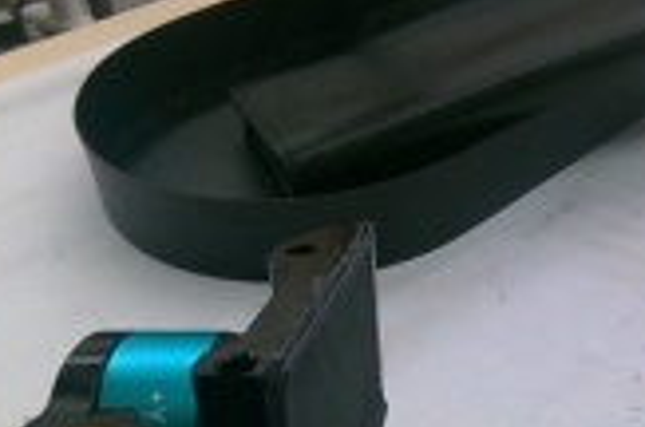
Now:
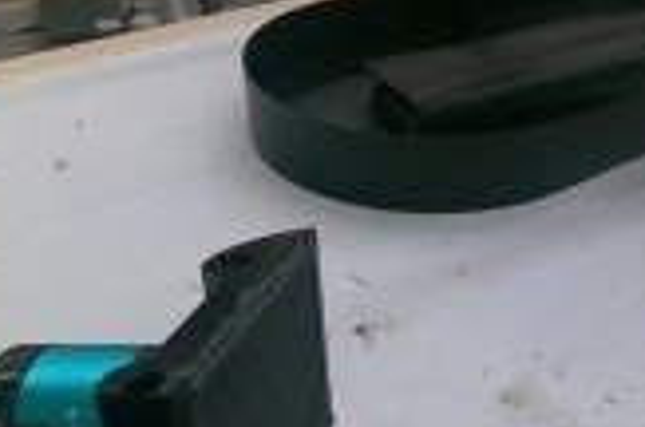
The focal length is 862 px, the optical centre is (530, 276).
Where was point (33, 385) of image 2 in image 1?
on the gripper
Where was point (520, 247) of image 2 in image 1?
[426, 314]
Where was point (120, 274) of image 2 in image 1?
out of view
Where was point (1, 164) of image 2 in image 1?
out of view
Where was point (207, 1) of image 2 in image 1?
out of view
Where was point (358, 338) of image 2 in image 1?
out of view
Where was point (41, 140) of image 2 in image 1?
out of view
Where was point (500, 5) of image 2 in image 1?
out of view
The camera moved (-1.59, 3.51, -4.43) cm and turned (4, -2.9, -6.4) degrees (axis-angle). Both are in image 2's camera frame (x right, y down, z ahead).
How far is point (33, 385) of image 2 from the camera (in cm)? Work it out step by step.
Same point in image 1: it moves with the camera, so can't triangulate
Estimated depth: about 7.7 cm
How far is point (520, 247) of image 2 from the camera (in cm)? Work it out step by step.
Same point in image 1: (426, 314)
Lens distortion: small
Without the rotation = (426, 314) rotated by (-4, 2.9, 6.4) degrees = (463, 365)
Shift in y = 365 - 247 = 118 px
Pixels from centre = 365 - 276 = 89 px
Depth = (focal length * move down - pixels from centre * move ahead) / shift = (862 * 3.51 - 89 * (-4.43)) / 118 = (3025.62 - (-394.27)) / 118 = 3419.89 / 118 = 29.0 cm
